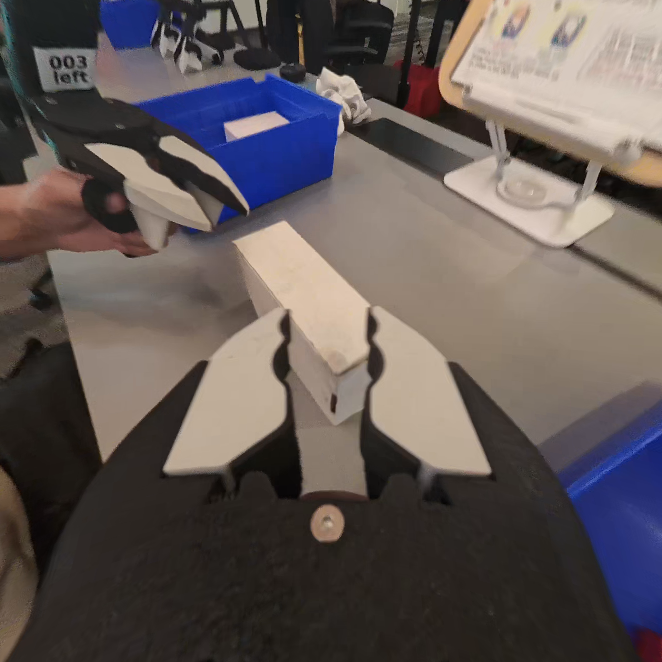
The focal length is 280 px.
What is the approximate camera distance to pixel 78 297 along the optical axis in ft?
1.106

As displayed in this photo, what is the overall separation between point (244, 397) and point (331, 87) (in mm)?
735

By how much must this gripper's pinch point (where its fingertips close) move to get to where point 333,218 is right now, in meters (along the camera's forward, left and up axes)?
(0.284, -0.005, 0.163)

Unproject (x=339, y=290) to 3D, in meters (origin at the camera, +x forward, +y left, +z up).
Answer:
(0.205, -0.006, 0.030)

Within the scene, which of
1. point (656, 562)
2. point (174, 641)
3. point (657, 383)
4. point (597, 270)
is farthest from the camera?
point (597, 270)

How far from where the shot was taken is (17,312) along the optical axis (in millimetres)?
1163

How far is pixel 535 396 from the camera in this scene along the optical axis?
0.885ft

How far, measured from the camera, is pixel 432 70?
211.2 centimetres

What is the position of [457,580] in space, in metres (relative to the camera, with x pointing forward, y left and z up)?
(0.043, -0.020, -0.038)

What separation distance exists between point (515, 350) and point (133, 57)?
59.10 inches

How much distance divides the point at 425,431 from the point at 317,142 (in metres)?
0.478

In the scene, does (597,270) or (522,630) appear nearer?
(522,630)

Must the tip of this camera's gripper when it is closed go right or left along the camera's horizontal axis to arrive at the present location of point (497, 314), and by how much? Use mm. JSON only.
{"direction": "right", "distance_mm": 196}

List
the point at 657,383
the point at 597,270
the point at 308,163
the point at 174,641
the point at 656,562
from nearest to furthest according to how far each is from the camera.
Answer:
the point at 174,641
the point at 656,562
the point at 657,383
the point at 597,270
the point at 308,163

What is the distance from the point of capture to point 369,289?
1.136ft

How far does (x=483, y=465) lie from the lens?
2.46 inches

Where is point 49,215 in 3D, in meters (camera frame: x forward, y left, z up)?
(0.237, 0.241, 0.099)

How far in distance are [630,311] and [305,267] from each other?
390 millimetres

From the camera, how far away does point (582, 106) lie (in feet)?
0.976

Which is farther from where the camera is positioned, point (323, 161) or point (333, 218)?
point (323, 161)

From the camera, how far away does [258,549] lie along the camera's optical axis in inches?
1.81

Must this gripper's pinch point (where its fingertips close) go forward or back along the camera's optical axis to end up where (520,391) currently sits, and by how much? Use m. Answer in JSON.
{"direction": "forward", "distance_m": 0.129}

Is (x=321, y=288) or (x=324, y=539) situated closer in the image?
(x=324, y=539)

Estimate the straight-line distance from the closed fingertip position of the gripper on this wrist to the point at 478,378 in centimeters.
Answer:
21.1

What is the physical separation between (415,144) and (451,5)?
2.432 meters

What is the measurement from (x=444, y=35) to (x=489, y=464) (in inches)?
172.51

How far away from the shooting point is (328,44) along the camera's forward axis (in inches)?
51.00
